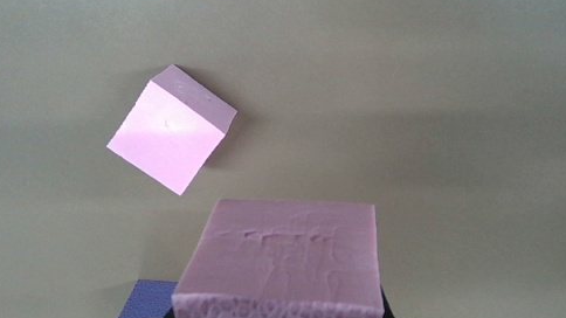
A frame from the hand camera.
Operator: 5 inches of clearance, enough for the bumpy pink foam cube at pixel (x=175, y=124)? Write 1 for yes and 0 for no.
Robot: 1
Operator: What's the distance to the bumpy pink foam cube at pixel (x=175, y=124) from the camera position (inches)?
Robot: 12.2 inches.
